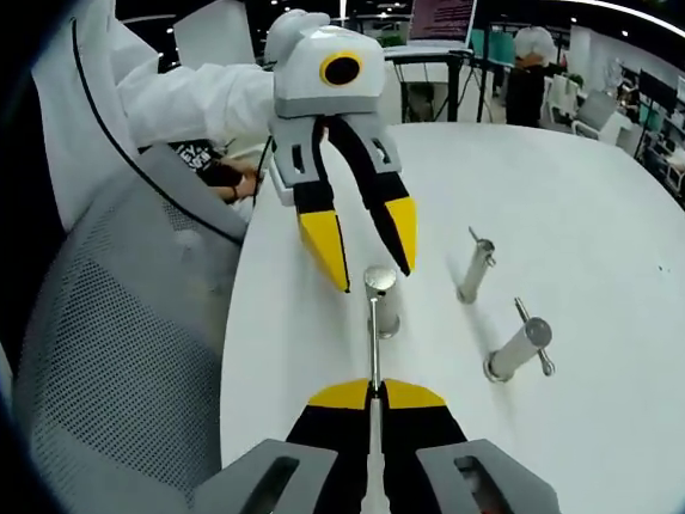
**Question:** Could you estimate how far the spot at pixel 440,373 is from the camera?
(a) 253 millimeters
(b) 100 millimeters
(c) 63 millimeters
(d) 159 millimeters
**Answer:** (d)

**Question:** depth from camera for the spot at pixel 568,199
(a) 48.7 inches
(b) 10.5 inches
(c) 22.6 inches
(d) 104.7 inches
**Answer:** (b)

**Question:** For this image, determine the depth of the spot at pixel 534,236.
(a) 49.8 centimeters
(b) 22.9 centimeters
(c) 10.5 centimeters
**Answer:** (b)

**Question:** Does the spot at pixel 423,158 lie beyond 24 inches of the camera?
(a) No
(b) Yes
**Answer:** (a)

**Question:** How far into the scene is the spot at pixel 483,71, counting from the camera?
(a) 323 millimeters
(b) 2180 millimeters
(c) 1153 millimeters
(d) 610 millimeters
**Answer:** (c)

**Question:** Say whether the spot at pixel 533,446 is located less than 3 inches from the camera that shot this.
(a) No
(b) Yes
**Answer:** (a)

